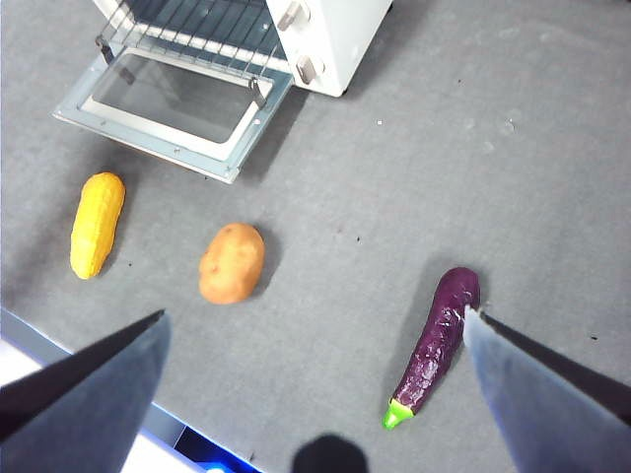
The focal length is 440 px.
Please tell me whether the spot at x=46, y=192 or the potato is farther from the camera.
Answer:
The spot at x=46, y=192.
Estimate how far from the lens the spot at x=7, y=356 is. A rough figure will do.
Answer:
21 in.
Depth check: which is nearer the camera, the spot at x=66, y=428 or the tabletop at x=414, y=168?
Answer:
The spot at x=66, y=428.
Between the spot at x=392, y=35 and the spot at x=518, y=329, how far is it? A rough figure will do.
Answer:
16 in.
